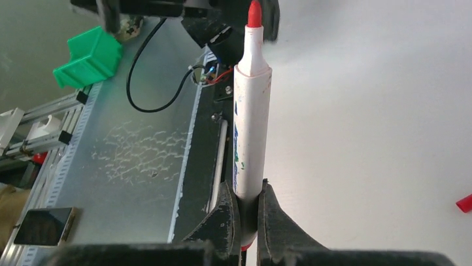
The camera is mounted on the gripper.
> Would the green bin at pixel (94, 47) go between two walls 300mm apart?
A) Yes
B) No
A) Yes
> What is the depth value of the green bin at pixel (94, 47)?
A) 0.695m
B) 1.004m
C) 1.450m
A) 0.695m
